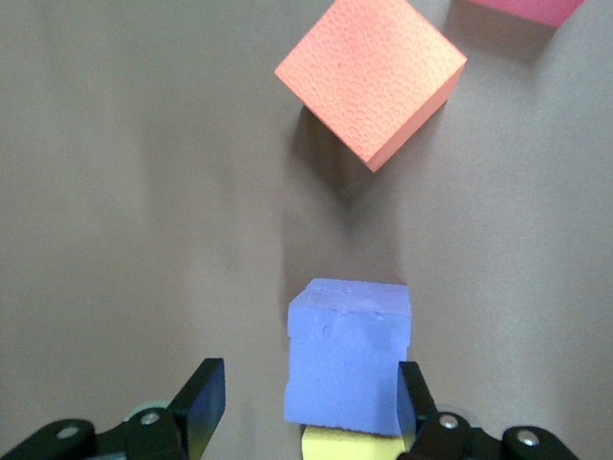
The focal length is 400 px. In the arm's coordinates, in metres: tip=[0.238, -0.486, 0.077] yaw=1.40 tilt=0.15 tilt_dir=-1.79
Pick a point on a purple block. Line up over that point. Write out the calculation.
Purple block: pixel (350, 327)
Where the gripper would land: (320, 369)
Error right in the image ≈ 0.014 m
Error up in the image ≈ 0.021 m
Image right, in the arm's axes = (cos(yaw), sin(yaw)) = (cos(1.40), sin(1.40)) = (0.170, 0.985)
Image up, in the arm's axes = (-sin(yaw), cos(yaw)) = (-0.985, 0.170)
Move = error right × image right + error up × image up = 0.014 × (0.170, 0.985) + 0.021 × (-0.985, 0.170) = (-0.018, 0.017) m
Target = tip + move = (0.238, -0.486) + (-0.018, 0.017) = (0.220, -0.469) m
Distance to move = √((-0.018)² + 0.017²) = 0.025 m
Lined up to begin with (within 0.02 m)? 0.025 ≥ 0.02, so no
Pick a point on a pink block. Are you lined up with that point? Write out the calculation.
Pink block: pixel (373, 69)
Where the gripper would land: (320, 369)
Error right in the image ≈ 0.026 m
Error up in the image ≈ 0.133 m
Image right, in the arm's axes = (cos(yaw), sin(yaw)) = (cos(1.40), sin(1.40)) = (0.170, 0.985)
Image up, in the arm's axes = (-sin(yaw), cos(yaw)) = (-0.985, 0.170)
Move = error right × image right + error up × image up = 0.026 × (0.170, 0.985) + 0.133 × (-0.985, 0.170) = (-0.127, 0.048) m
Target = tip + move = (0.238, -0.486) + (-0.127, 0.048) = (0.111, -0.438) m
Distance to move = √((-0.127)² + 0.048²) = 0.136 m
Lined up (within 0.02 m)? 0.136 ≥ 0.02, so no
